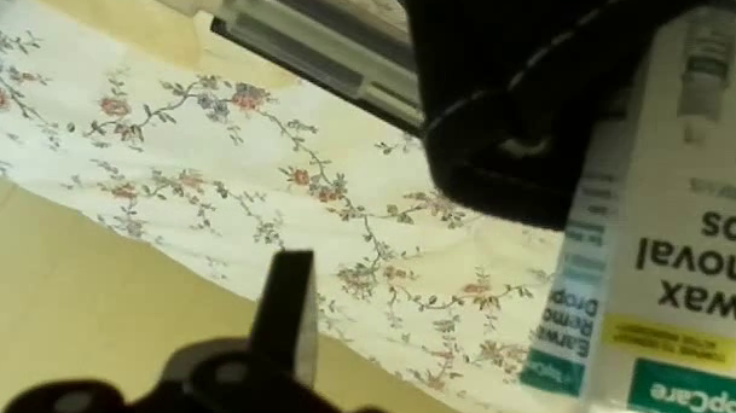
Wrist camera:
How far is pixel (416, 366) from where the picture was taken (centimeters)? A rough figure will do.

94

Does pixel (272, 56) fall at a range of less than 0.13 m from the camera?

no

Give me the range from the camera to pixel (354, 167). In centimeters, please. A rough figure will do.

68

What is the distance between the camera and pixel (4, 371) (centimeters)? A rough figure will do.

92

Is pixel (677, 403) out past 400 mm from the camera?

no

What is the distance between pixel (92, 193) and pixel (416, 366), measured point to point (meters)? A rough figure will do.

0.37

